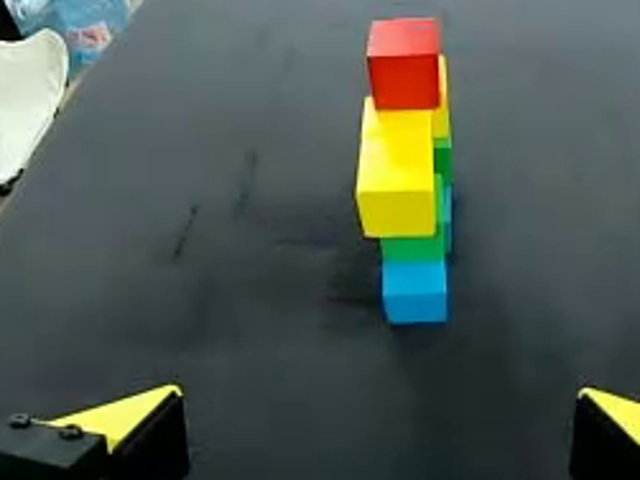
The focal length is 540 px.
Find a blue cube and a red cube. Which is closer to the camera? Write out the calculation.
Blue cube: at (411, 284), depth ≈ 25.1 cm
Red cube: at (406, 47), depth ≈ 22.5 cm
Comparison: 22.5 < 25.1
Closer: red cube
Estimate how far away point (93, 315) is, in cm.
29.1
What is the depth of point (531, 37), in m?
0.42
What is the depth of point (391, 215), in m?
0.22
